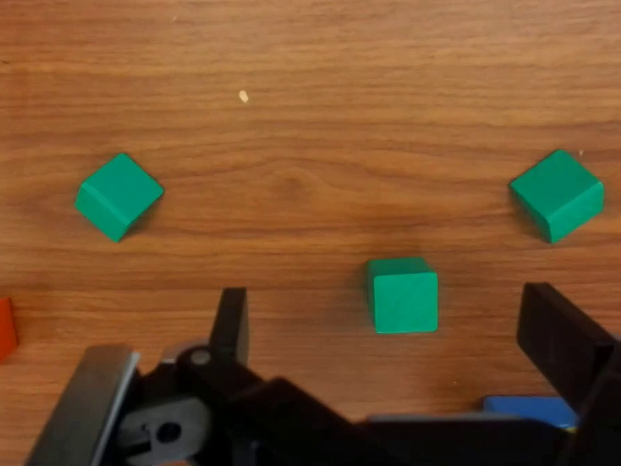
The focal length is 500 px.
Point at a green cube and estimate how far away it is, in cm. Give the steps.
Location: (119, 191)
Edges: (91, 221), (140, 168)
Size in the image = sqrt((140 - 91)^2 + (221 - 168)^2) = 72 px
Physical size ≈ 3.6 cm
Depth = focal length * physical size / size in the image = 500 * 3.6 / 72 = 25.0 cm
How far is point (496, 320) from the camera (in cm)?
27.6
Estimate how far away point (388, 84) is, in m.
0.25
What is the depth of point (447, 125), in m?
0.25
